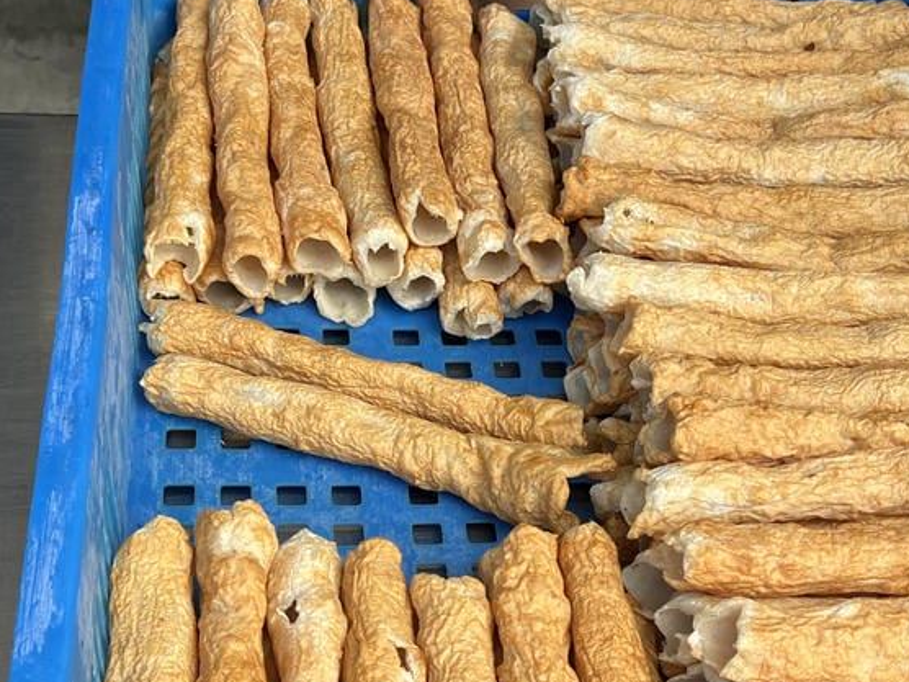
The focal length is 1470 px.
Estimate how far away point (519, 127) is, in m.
0.734
